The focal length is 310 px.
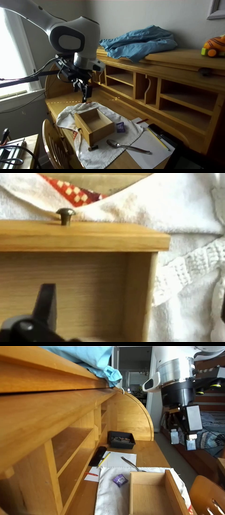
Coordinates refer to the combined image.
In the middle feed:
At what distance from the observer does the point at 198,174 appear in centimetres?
42.9

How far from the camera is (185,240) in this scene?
1.434 ft

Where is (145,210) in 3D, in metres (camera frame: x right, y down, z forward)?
(0.041, -0.060, 0.403)

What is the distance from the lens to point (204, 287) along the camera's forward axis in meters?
0.46

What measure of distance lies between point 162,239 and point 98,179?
11.9 centimetres

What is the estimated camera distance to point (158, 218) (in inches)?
16.19

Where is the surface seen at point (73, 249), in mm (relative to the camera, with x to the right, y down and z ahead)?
(-39, -8, 304)

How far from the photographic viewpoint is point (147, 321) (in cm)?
37.4

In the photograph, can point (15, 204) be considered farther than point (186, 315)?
No

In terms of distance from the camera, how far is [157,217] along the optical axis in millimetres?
411

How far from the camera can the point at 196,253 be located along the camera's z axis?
441 mm

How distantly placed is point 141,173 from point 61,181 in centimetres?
11.1

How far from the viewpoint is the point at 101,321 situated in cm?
41.1

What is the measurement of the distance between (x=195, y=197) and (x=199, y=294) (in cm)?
13.8

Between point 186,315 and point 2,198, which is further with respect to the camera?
point 186,315

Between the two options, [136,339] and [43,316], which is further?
[136,339]

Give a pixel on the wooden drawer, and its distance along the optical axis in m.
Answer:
[64,237], 0.298 m

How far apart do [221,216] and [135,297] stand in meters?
0.17
